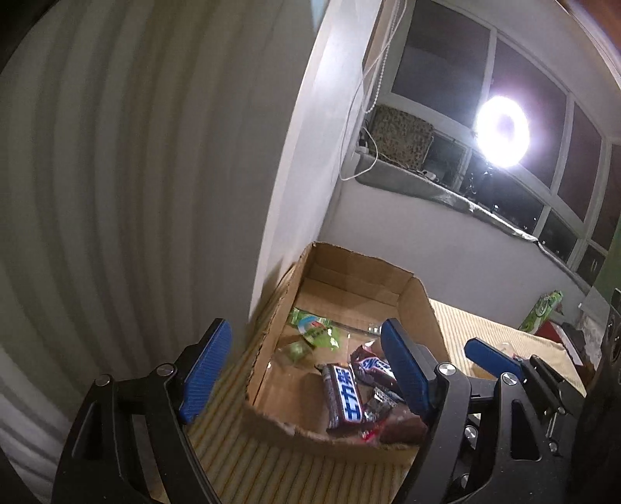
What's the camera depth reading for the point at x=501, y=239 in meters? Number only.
0.685
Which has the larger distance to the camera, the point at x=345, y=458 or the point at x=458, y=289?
point at x=458, y=289
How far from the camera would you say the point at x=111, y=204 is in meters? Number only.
0.152
